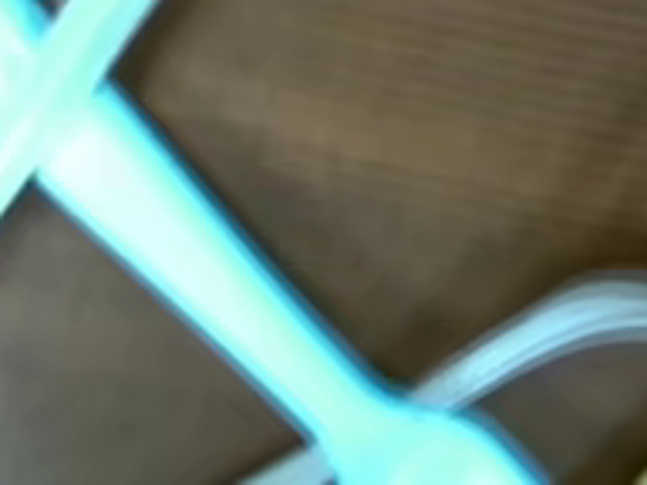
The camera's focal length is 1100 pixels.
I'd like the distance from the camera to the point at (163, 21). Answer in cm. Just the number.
18.3

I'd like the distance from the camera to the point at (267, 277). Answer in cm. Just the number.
18.3

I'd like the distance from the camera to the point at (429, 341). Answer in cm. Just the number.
19.6

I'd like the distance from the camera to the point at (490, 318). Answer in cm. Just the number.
19.7

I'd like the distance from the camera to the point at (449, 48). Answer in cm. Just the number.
19.0

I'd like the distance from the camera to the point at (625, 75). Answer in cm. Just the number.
19.3

